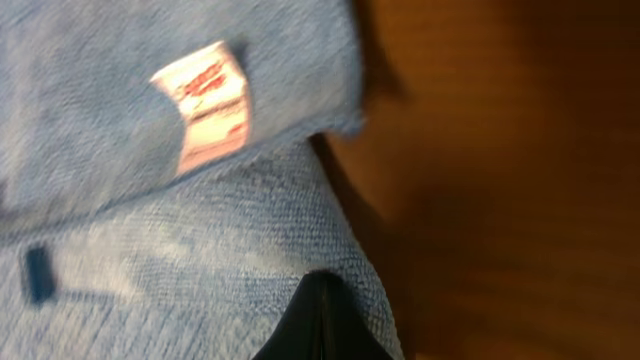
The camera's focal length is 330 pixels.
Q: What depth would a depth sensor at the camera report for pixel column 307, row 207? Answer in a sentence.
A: It's roughly 0.105 m from the lens.
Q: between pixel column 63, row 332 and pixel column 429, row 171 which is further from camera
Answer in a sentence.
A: Pixel column 63, row 332 is farther.
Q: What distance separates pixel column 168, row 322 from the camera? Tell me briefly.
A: Close to 0.124 m.
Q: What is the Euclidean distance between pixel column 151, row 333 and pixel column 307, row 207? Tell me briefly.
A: Around 0.084 m, point to point.
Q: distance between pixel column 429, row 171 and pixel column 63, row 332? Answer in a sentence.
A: That's roughly 0.167 m.
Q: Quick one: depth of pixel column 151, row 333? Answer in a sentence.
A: The camera is 0.127 m from pixel column 151, row 333.
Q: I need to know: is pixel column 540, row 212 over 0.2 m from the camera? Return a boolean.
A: False
